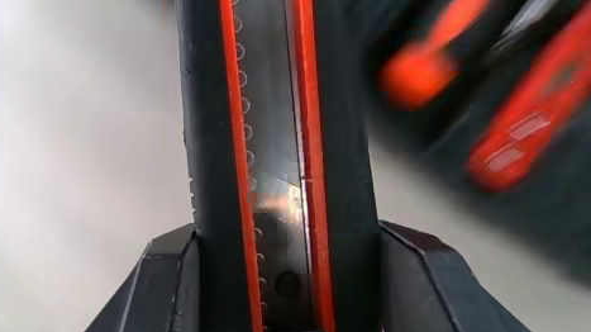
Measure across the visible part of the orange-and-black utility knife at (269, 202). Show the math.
Physical size ≈ 3.4 cm
Opposite edges: (193, 205), (373, 198)
Apparent size = √((373 - 193)² + (205 - 198)²) = 180 px
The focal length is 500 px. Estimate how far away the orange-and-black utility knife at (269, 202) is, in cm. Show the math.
Distance from the camera = focal length · physical size / apparent size = 500 · 3.4 / 180 = 9.4 cm
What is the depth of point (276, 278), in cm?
9.5
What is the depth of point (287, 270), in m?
0.094
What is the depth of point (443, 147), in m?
0.180
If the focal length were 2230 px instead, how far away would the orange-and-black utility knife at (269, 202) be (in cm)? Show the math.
Distance from the camera = focal length · physical size / apparent size = 2230 · 3.4 / 180 = 42.1 cm
